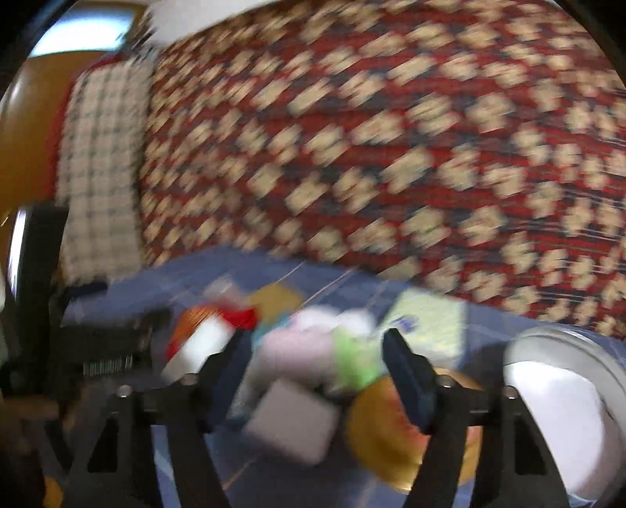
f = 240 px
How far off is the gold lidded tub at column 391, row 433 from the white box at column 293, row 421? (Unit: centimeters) 7.3 cm.
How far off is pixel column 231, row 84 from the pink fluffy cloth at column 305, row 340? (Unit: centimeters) 63.7 cm.
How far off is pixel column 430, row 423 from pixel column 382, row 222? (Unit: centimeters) 40.0 cm.
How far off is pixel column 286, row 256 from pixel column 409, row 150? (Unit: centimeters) 35.5 cm.
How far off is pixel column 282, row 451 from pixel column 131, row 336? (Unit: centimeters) 13.2 cm.
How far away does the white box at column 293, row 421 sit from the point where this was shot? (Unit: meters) 0.154 m.
